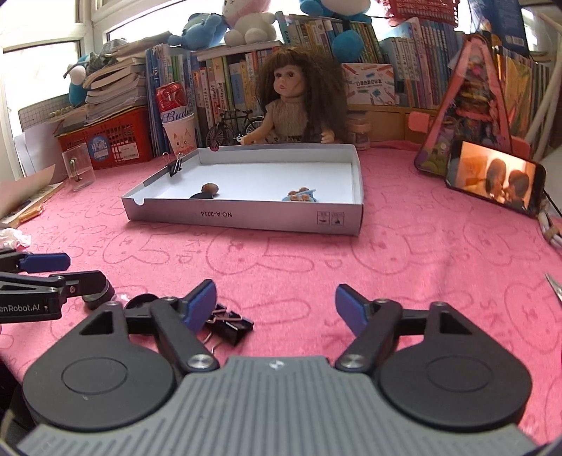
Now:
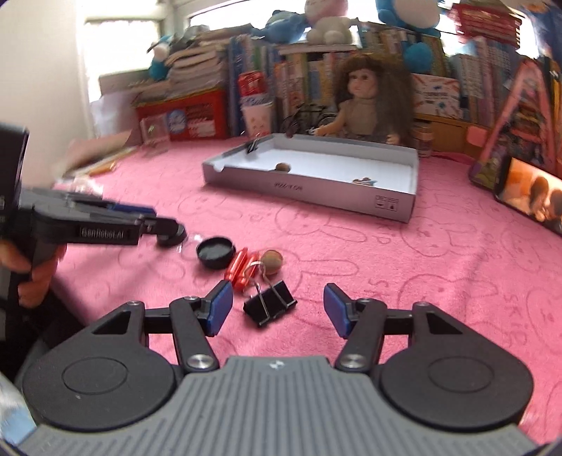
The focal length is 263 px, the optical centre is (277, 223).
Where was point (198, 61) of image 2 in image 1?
[115, 79]
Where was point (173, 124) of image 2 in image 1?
[96, 151]
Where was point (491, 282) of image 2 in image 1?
[464, 290]
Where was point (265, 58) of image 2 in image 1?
[183, 67]
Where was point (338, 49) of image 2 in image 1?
[260, 48]
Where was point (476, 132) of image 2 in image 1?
[418, 117]
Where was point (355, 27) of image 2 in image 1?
[276, 22]
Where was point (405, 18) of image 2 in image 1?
[331, 6]
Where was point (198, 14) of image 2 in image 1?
[116, 28]
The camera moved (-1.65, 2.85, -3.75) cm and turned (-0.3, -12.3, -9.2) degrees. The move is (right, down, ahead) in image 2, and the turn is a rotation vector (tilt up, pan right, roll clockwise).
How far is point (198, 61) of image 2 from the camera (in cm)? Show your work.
Same point in image 1: (115, 79)
Lens distortion: too large to triangulate
Estimated depth ≈ 61.5 cm
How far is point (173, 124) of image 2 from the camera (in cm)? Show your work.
Same point in image 1: (96, 151)
Lens distortion: too large to triangulate
Estimated depth ≈ 76.4 cm
